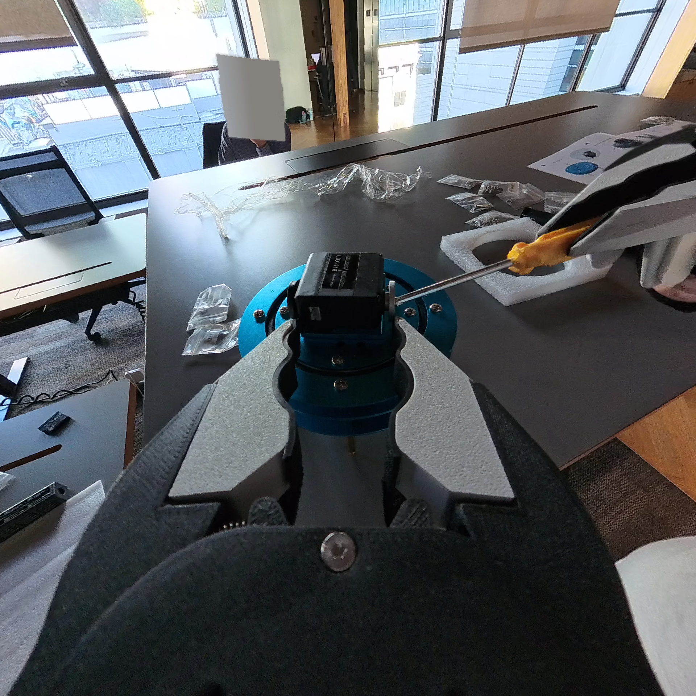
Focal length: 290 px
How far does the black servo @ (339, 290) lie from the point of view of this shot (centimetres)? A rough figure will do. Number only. 14
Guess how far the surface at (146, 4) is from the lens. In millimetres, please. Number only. 2239
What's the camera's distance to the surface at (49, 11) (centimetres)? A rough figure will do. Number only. 207
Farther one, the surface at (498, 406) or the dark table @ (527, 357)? dark table @ (527, 357)
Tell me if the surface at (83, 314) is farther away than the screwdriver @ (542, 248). Yes
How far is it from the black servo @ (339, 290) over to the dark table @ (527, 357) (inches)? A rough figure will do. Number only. 7
